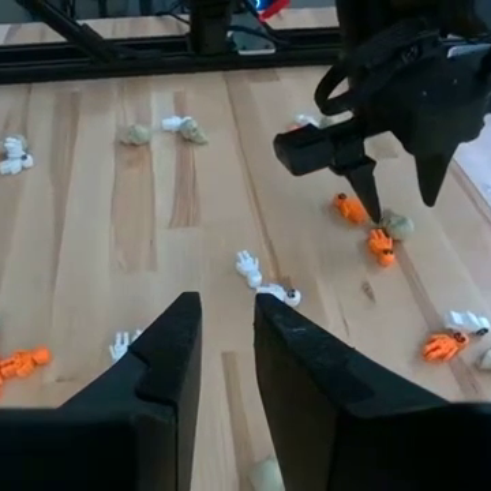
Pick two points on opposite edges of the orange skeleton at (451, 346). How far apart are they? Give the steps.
Actual size ≈ 3.3 cm
Endpoints: (423, 350), (467, 344)
Apparent size = √((467 − 423)² + (350 − 344)²) = 44 px
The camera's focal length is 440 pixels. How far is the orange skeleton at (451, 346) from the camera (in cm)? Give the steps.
Depth = focal length × actual size ÷ apparent size = 440 × 3.3 ÷ 44 = 33.0 cm
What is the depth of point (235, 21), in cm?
61.9
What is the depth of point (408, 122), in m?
0.299
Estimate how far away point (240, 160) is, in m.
0.475
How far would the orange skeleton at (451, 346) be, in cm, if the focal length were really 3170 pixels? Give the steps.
Depth = focal length × actual size ÷ apparent size = 3170 × 3.3 ÷ 44 = 237.8 cm
